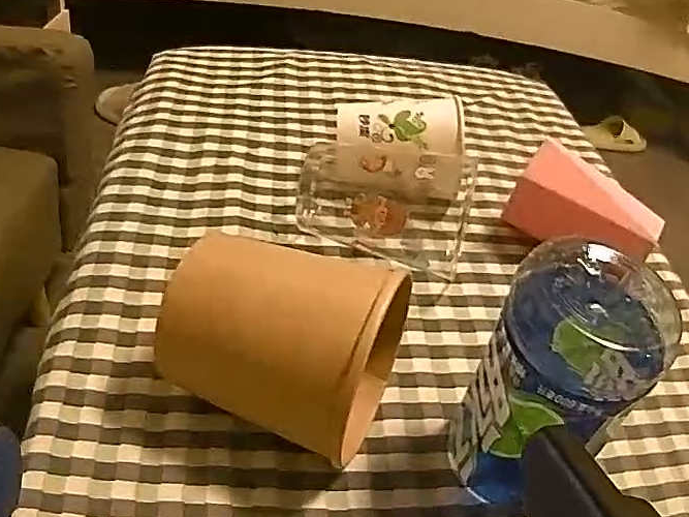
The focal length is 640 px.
### Interpolating halfway from the blue plastic cup at x=567, y=366 toward the white printed cup at x=402, y=128, is the new point to the right or left of where you started?
left

### Suppose a robot drags the pink wedge-shaped box at x=583, y=201 a little to the right. Relative to the image, is that away from the centre or toward the centre?
away from the centre

### If a sensor reports each object's distance from the lens in meters, which reading would be higher, the blue plastic cup at x=567, y=366 or the white printed cup at x=402, y=128?
the white printed cup

### To grab the blue plastic cup at x=567, y=366 from the side while staying clear of the white printed cup at x=402, y=128, approach from its right or left side, camera's view?
right

### If this photo were flipped top-to-bottom, on which side of centre would the pink wedge-shaped box at x=583, y=201 be: left or right?
right

### Sorting objects by depth in ascending order, with depth measured from the camera, which comes first, the white printed cup at x=402, y=128 or the blue plastic cup at x=567, y=366?
the blue plastic cup

